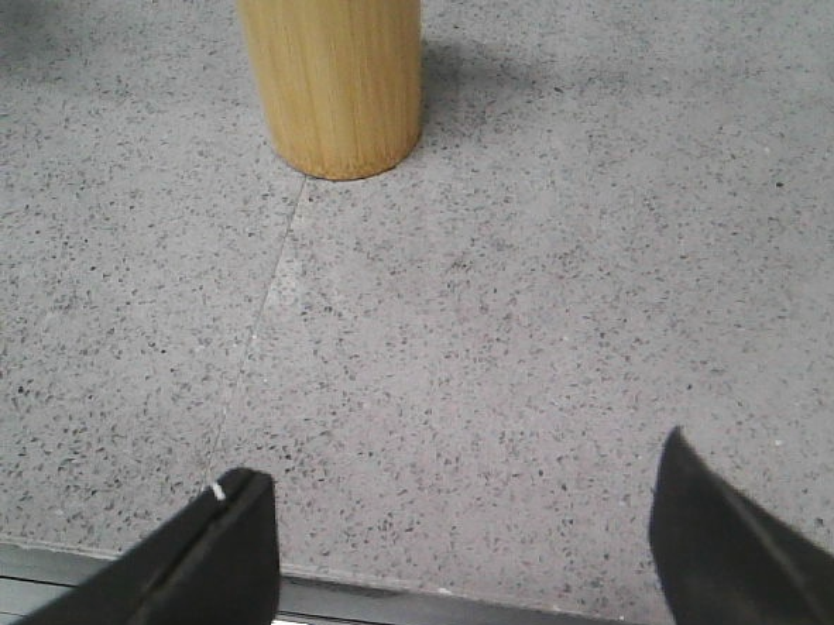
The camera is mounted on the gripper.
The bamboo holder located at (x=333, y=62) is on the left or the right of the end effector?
Left.
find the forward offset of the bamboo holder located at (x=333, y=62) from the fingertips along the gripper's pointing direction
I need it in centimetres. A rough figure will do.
21 cm.
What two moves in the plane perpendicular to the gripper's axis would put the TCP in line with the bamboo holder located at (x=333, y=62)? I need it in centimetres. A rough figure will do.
Left by 5 cm; up by 7 cm.
